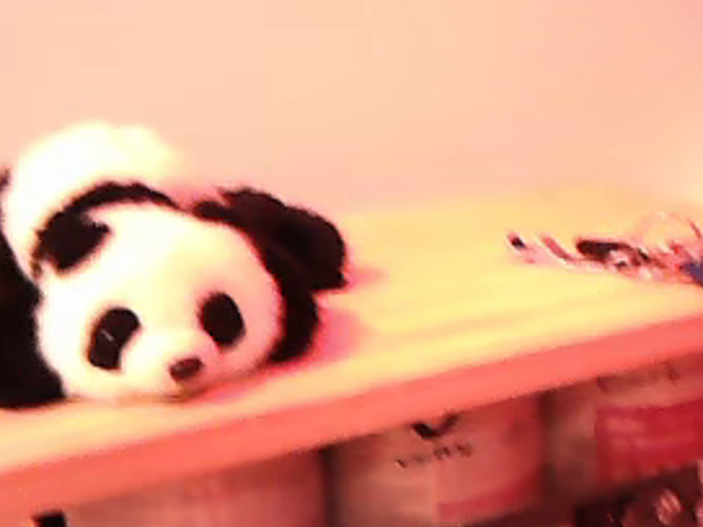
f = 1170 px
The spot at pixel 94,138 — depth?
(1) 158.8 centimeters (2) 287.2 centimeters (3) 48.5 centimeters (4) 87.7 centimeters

(3) 48.5 centimeters

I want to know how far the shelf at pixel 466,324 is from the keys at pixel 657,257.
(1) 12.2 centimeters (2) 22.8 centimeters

(1) 12.2 centimeters

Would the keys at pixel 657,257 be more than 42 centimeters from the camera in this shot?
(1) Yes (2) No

(1) Yes

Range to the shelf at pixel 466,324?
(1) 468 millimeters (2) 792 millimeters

(1) 468 millimeters

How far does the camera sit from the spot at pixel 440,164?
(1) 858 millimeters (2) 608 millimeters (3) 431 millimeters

(1) 858 millimeters

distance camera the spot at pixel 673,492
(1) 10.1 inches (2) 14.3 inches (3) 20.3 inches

(3) 20.3 inches

